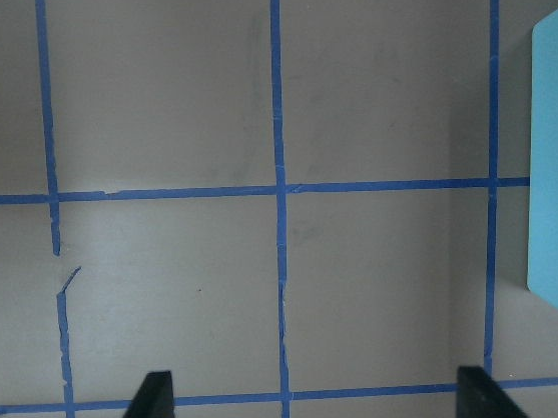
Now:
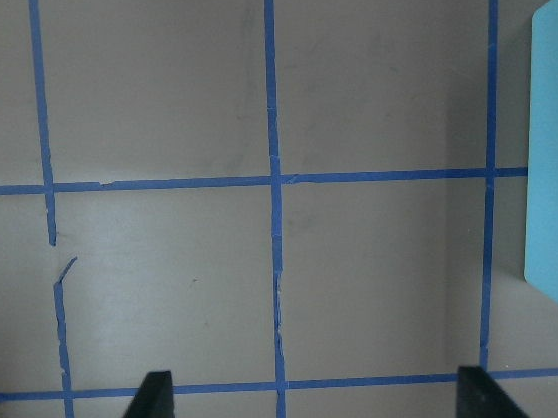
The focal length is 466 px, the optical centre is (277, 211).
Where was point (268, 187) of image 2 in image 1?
[274, 197]
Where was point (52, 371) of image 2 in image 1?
[54, 383]
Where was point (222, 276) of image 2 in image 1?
[227, 286]
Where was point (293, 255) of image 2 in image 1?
[297, 264]
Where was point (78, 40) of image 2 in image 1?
[85, 50]
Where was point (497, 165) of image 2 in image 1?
[499, 175]
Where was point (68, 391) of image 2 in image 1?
[70, 403]
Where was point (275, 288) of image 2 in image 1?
[280, 298]
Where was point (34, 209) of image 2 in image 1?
[38, 218]
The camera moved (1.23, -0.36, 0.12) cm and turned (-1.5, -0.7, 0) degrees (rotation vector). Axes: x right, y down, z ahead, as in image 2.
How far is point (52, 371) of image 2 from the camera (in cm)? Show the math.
In image 1: (54, 383)
Lens distortion: small
Without the rotation = (54, 383) rotated by (1.5, 0.7, 0) degrees = (63, 368)
Shift in x = 63 − 52 = 11 px
Pixels from centre = 63 − 277 = -214 px
Depth = (focal length × move right − pixels from centre × move ahead) / shift = (466 × 1.23 − (-214) × 0.12) / 11 = (573.18 − (-25.68)) / 11 = 598.86 / 11 = 54.4 cm
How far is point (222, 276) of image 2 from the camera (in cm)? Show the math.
In image 1: (227, 286)
Lens distortion: small
Without the rotation = (227, 286) rotated by (1.5, 0.7, 0) degrees = (233, 273)
Shift in x = 233 − 222 = 11 px
Pixels from centre = 233 − 277 = -44 px
Depth = (focal length × move right − pixels from centre × move ahead) / shift = (466 × 1.23 − (-44) × 0.12) / 11 = (573.18 − (-5.28)) / 11 = 578.46 / 11 = 52.6 cm
